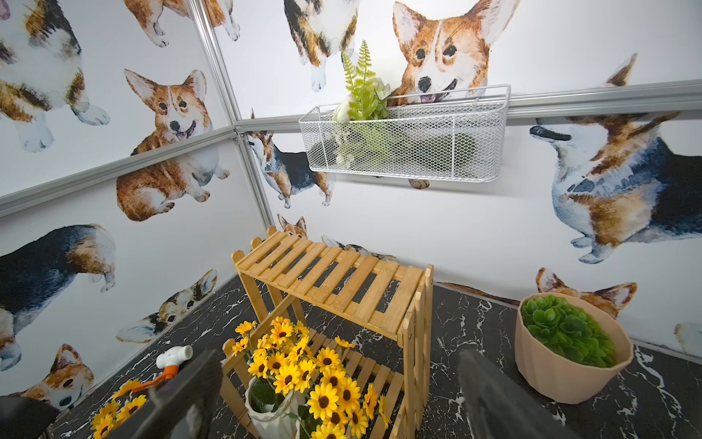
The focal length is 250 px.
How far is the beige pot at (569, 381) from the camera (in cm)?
40.6
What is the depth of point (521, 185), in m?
0.489
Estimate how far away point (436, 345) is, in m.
0.530
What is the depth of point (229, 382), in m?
0.423
